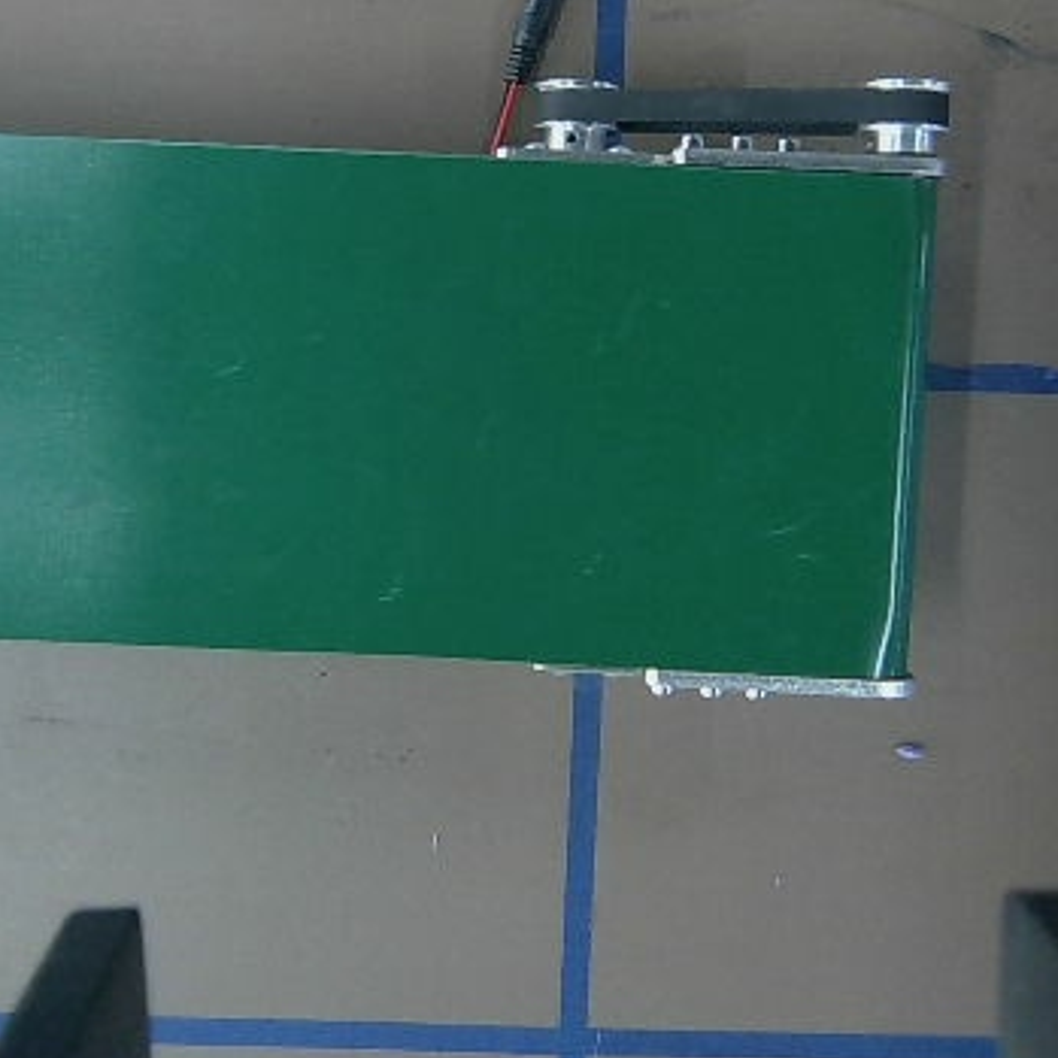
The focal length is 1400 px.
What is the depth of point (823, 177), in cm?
41.0
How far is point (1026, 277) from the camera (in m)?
0.482
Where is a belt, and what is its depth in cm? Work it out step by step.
Location: (195, 395)
Opposite edges: (215, 147), (215, 647)
Size in the image = 647 - 147 = 500 px
Actual size ≈ 14.8 cm
Depth = focal length × actual size / size in the image = 1400 × 14.8 / 500 = 41.4 cm
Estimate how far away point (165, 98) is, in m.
0.475
